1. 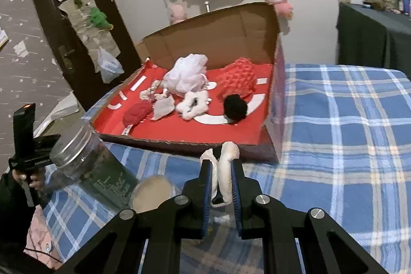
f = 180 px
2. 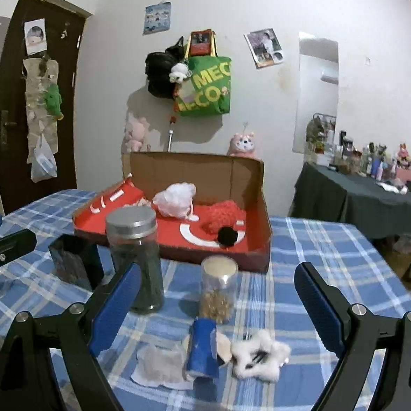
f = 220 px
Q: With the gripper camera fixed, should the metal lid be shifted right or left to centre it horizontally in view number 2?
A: right
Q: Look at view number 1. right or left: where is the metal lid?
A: left
